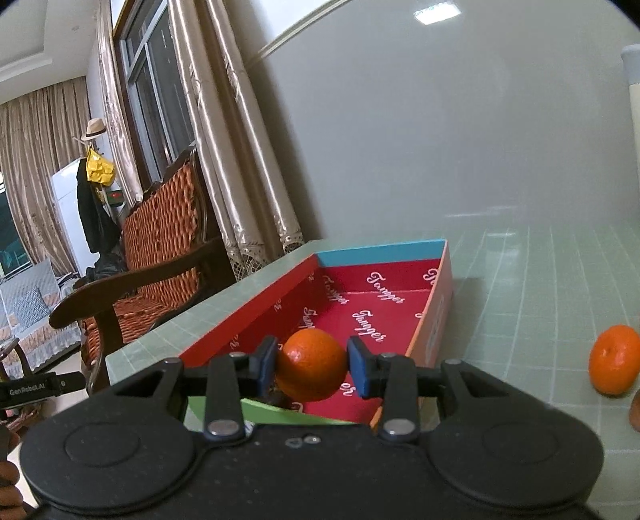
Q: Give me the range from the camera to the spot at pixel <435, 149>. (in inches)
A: 19.1 inches
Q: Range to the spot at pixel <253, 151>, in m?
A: 0.697 metres
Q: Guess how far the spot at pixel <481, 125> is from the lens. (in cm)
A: 40.4 centimetres
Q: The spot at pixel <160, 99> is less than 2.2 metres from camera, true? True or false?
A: True
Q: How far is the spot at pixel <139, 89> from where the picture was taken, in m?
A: 1.544 metres
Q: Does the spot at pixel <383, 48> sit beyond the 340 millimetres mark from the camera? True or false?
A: True
